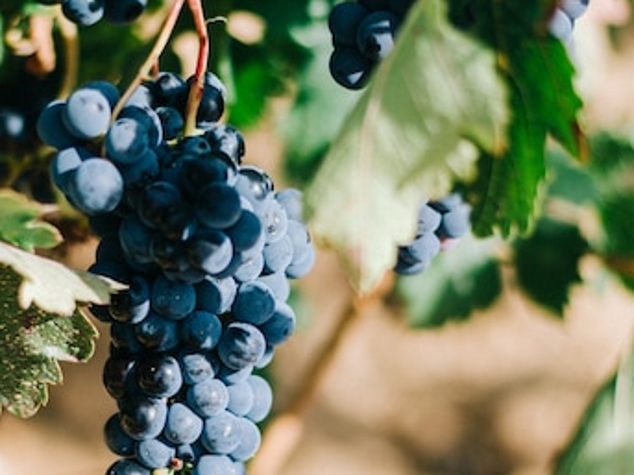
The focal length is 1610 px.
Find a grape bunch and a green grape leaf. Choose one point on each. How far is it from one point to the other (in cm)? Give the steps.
Grape bunch: at (172, 326), depth: about 51.7 cm
Green grape leaf: at (405, 141), depth: about 48.1 cm
Offset across the image: about 9.0 cm
Depth offset = 51.7 - 48.1 = 3.6 cm
Total distance = sqrt(offset across the image^2 + depth offset^2) = sqrt(9.0^2 + 3.6^2) = 9.7 cm
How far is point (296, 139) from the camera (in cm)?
76.9
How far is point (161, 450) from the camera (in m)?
0.526
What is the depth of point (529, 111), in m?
0.536
